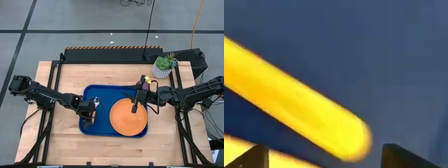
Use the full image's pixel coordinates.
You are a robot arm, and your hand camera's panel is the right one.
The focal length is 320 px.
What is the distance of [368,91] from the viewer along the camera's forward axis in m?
0.15

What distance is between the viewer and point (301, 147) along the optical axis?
0.14m

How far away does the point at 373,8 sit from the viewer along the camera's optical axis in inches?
5.75

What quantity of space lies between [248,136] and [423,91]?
88 millimetres

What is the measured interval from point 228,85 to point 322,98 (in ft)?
0.13

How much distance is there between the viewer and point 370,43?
0.15 m

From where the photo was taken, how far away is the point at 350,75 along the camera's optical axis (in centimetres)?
14.4

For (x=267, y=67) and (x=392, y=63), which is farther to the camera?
(x=392, y=63)

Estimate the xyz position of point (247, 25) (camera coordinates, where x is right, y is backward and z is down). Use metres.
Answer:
(-0.035, -0.123, -0.023)

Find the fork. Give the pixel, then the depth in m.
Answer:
(245,76), 0.123 m

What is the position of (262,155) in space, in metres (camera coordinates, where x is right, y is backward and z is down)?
(-0.022, -0.092, 0.022)

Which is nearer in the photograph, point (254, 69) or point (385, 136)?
point (254, 69)

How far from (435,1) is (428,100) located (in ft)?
0.16

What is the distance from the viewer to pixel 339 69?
14.2 cm

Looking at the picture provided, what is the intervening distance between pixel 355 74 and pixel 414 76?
0.03 meters

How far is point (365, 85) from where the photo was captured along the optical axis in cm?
14.8

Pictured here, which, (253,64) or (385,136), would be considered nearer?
(253,64)

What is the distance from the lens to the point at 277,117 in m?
0.13
